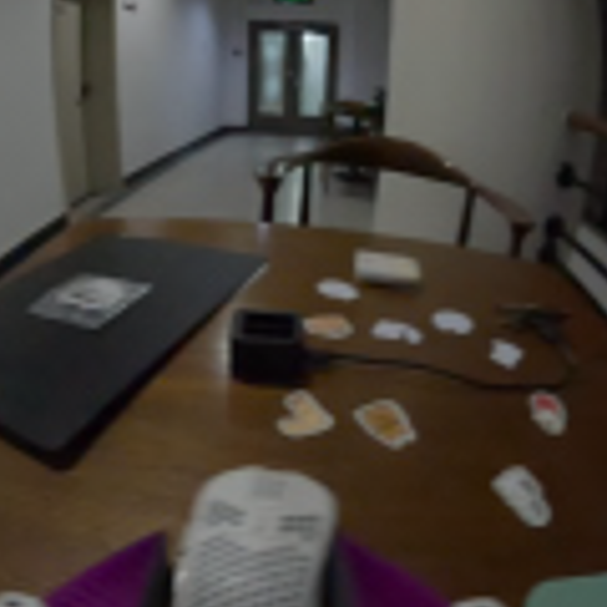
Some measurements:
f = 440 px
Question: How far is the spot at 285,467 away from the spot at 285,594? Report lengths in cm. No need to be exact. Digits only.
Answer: 11

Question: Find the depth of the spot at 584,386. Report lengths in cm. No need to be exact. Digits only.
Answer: 34

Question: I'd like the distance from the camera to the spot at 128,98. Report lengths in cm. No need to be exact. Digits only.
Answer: 341

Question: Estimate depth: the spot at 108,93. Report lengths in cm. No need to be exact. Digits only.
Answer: 306

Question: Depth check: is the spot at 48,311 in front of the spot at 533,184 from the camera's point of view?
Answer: yes

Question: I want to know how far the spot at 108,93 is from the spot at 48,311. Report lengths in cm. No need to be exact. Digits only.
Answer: 350

